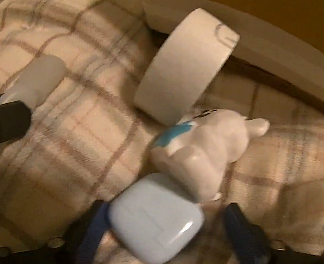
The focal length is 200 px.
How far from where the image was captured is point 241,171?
0.410 ft

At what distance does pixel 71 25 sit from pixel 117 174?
125mm

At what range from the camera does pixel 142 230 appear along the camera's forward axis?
0.092 meters

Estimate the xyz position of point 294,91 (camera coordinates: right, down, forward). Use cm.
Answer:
(11.3, -3.8, 14.2)

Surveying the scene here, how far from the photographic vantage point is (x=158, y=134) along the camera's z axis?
0.430 ft

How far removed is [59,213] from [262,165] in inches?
5.06

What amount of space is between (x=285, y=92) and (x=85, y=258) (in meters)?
0.189

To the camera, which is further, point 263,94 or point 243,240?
point 263,94

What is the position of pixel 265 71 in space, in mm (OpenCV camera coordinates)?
(84, -52, 143)

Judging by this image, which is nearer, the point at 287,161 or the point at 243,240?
the point at 243,240

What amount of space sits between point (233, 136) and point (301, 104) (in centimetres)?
9.1

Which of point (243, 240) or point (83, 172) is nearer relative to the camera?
point (243, 240)

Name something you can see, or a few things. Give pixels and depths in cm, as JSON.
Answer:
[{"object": "tape roll", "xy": [186, 64], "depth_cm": 10.4}, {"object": "pale blue case", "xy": [156, 225], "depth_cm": 9.3}, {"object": "cardboard box", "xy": [280, 15], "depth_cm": 9.3}, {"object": "white figurine", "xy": [206, 154], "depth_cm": 10.1}]

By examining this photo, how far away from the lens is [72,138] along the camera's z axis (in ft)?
0.350

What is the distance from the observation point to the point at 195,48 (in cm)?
10.2

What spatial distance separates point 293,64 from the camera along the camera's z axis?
119 millimetres

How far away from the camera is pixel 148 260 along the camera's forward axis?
88 mm

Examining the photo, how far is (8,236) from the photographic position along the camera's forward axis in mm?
71
